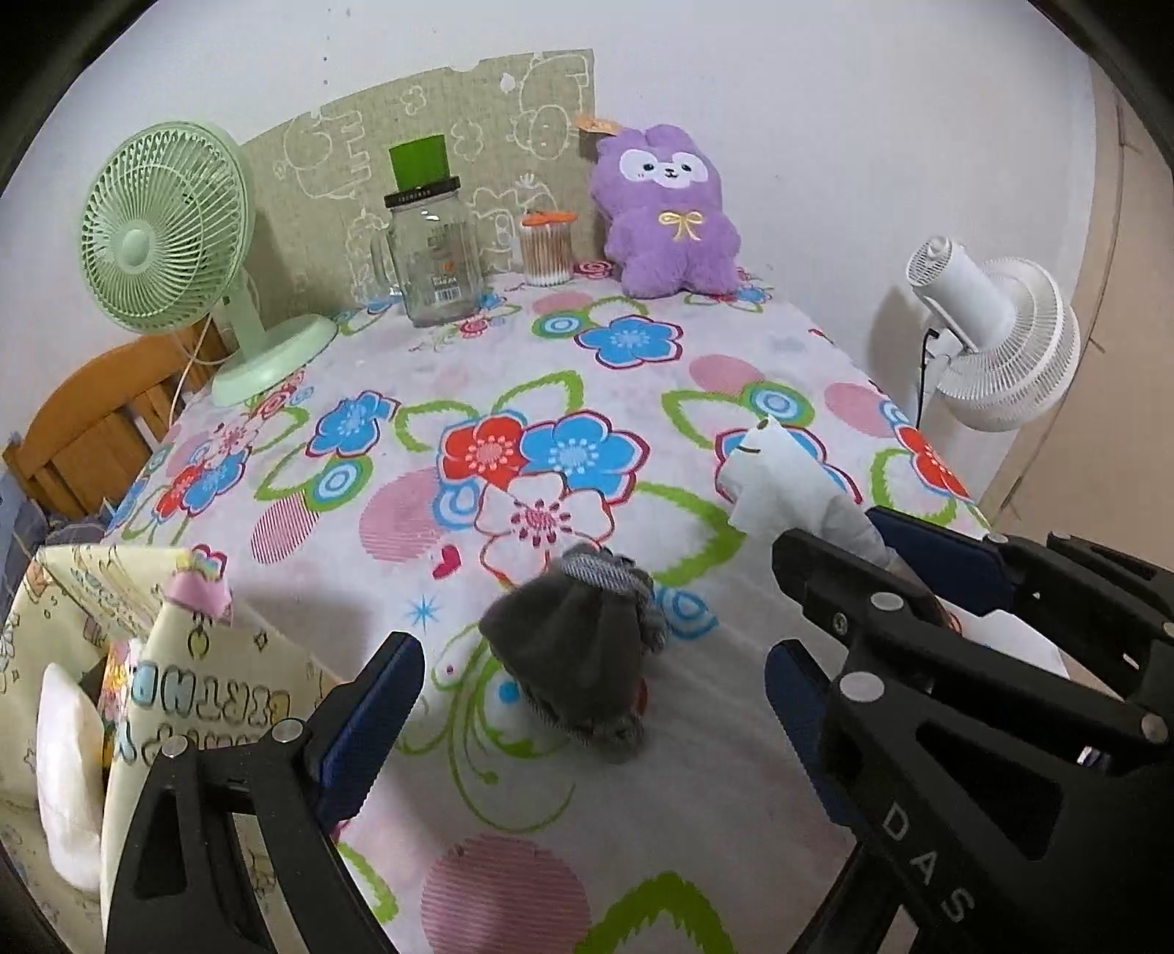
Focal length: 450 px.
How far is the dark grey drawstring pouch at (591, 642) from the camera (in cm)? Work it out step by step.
Real span: about 5.4 cm
Edge pixels: (541, 574), (638, 705)
Span in pixels = sqrt((638 - 541)^2 + (705 - 574)^2) = 163 px
Depth = focal length * real span / span in pixels = 450 * 5.4 / 163 = 14.9 cm
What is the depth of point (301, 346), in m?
0.382
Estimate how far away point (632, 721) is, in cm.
14.2
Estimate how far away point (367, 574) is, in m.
0.199
